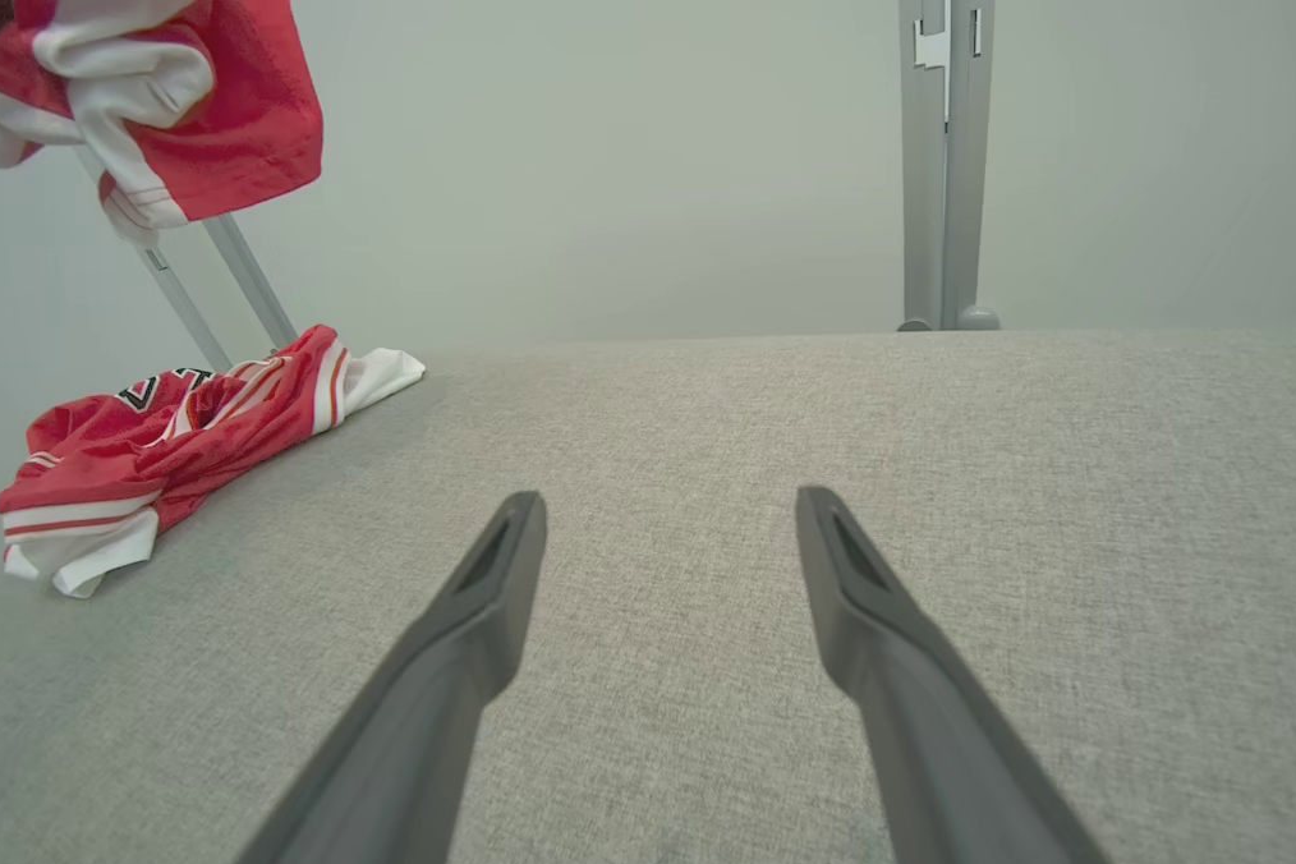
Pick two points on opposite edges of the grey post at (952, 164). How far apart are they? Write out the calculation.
Physical size ≈ 7.3 cm
Endpoints: (902, 165), (985, 164)
Apparent size = √((985 - 902)² + (165 - 164)²) = 83 px
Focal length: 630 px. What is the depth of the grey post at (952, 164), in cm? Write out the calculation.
Depth = focal length × physical size / apparent size = 630 × 7.3 / 83 = 55.4 cm
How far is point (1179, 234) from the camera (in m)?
0.536
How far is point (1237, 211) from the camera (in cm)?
50.9
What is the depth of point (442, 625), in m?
0.080
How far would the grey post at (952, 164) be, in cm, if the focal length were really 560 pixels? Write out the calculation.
Depth = focal length × physical size / apparent size = 560 × 7.3 / 83 = 49.3 cm
